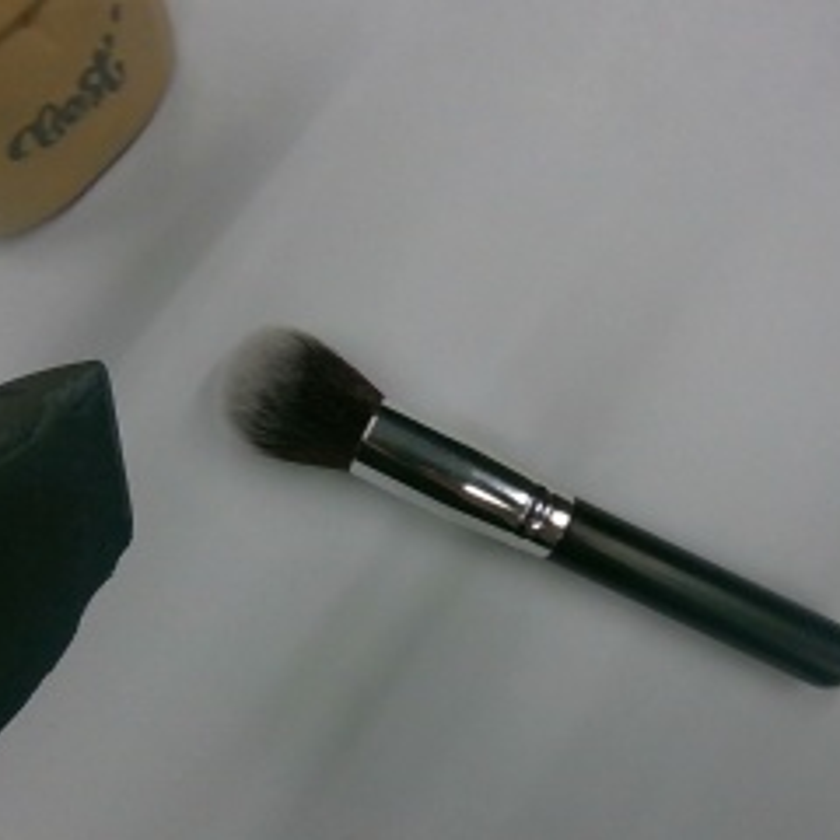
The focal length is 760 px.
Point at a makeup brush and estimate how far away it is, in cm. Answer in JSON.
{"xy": [309, 411], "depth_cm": 16.9}
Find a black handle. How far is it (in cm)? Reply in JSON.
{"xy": [610, 551], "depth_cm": 17.7}
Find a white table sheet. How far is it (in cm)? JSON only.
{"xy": [635, 218], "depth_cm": 20.3}
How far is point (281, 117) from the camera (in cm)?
20.1
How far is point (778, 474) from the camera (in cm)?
19.6
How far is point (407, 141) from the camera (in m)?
0.20
